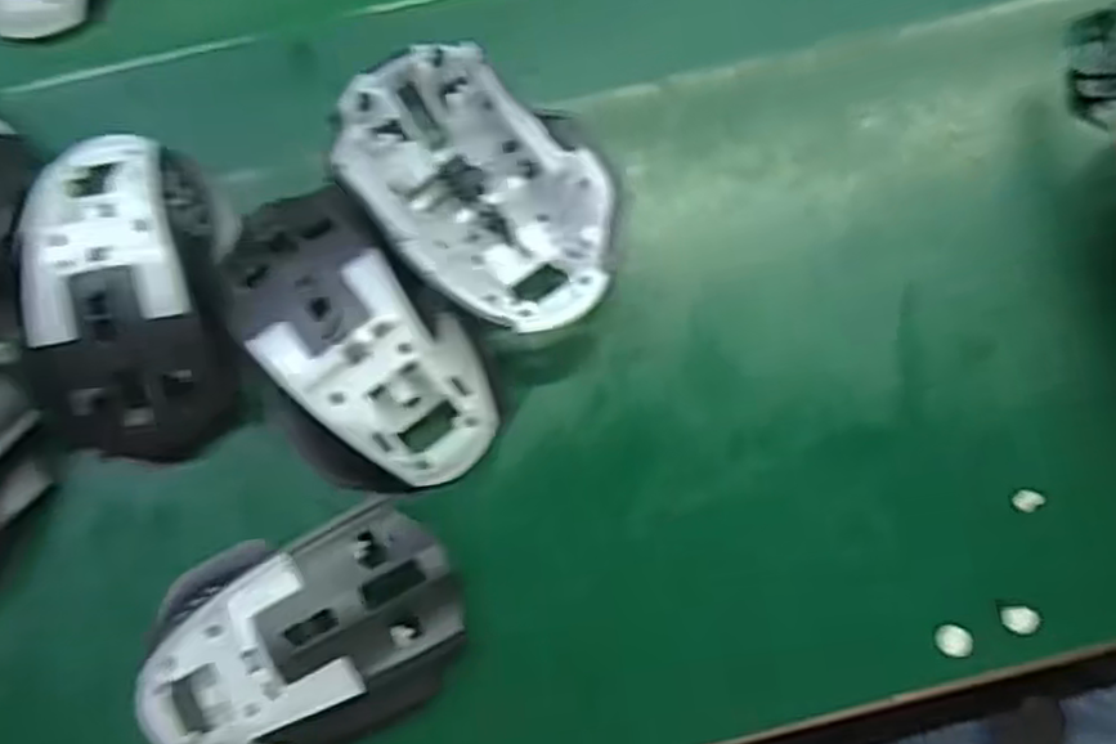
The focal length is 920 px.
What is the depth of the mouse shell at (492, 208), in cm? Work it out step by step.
Endpoints: (352, 78), (603, 299)
Real size: about 12.1 cm
Apparent size = sqrt((603 - 352)^2 + (299 - 78)^2) = 334 px
Depth = focal length * real size / apparent size = 920 * 12.1 / 334 = 33.3 cm
